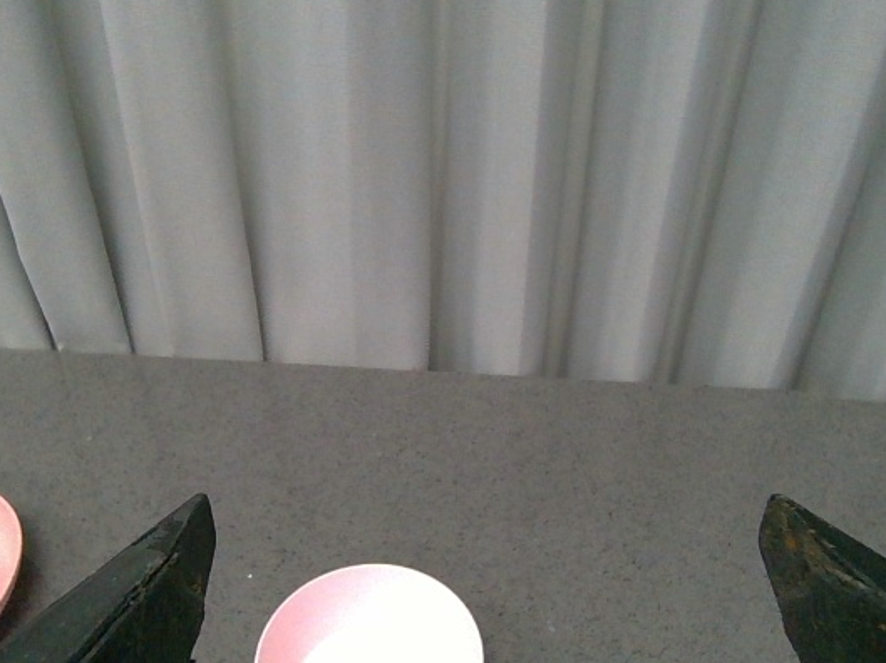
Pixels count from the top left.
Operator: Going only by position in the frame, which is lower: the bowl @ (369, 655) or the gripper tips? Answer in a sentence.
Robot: The bowl @ (369, 655) is lower in the frame.
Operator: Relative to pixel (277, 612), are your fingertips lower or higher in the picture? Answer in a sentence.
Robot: In the picture, the fingertips appear higher than pixel (277, 612).
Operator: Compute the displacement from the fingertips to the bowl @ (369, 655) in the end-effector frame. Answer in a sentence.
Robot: The displacement from the fingertips to the bowl @ (369, 655) in the end-effector frame is 0.039 m to the left, 0.292 m down and 0.188 m forward.
